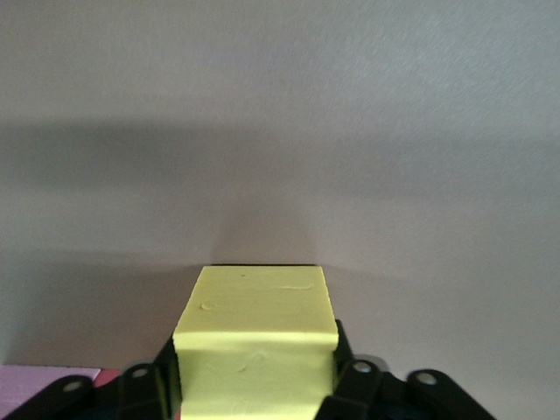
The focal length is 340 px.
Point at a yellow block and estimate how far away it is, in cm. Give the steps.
Location: (255, 336)
Opposite edges: (174, 343), (336, 343)
Size in pixels = 336 - 174 = 162 px
Real size: about 5.8 cm
Depth = focal length * real size / size in pixels = 340 * 5.8 / 162 = 12.2 cm
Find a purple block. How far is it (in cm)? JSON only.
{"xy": [22, 382], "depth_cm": 20.6}
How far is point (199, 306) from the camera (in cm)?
13.6
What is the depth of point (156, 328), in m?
0.20
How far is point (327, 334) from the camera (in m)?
0.12
